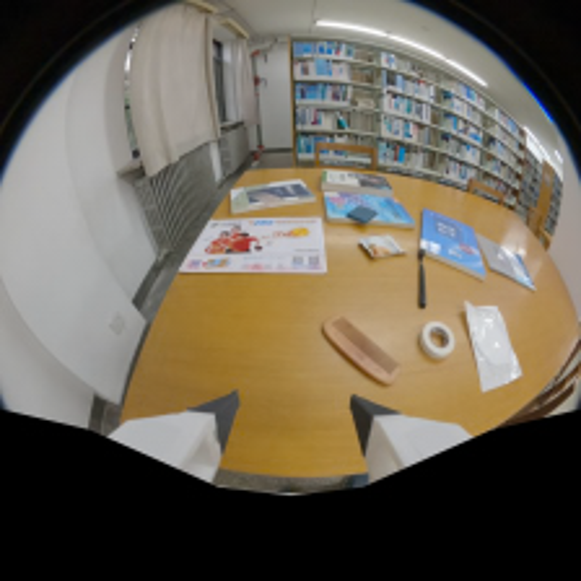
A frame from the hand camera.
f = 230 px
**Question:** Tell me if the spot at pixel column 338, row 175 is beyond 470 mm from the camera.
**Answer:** Yes.

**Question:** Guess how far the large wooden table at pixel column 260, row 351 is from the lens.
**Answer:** 330 mm.

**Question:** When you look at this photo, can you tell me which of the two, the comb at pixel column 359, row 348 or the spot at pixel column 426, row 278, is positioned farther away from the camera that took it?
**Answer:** The spot at pixel column 426, row 278.

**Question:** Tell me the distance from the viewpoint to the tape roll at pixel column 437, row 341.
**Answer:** 321 mm.

